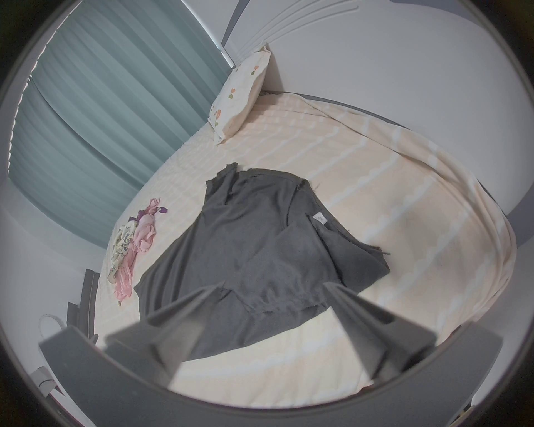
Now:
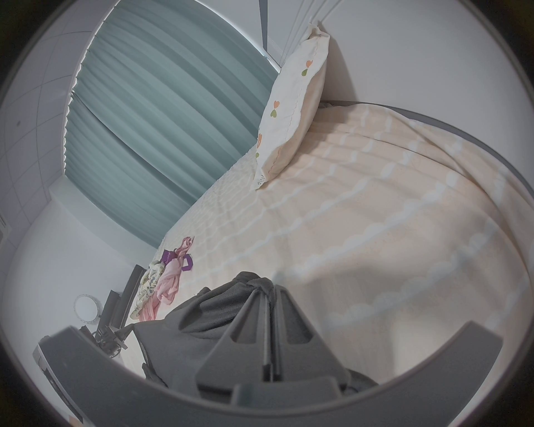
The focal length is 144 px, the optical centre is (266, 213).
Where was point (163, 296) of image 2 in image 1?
[143, 241]
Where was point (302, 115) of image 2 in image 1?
[249, 98]
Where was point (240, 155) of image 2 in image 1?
[190, 135]
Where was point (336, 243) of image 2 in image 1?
[268, 150]
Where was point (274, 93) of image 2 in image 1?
[230, 83]
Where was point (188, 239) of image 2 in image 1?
[154, 200]
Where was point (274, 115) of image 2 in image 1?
[230, 97]
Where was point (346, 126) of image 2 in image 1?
[275, 106]
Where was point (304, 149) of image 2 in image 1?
[249, 120]
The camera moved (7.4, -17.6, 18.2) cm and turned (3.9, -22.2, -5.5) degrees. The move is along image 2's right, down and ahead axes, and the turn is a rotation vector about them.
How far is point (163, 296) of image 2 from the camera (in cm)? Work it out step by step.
In image 1: (143, 241)
Lens distortion: too large to triangulate
Depth by eye ≈ 37.7 cm
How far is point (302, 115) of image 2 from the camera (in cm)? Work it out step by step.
In image 1: (249, 98)
Lens distortion: too large to triangulate
Depth by eye ≈ 27.7 cm
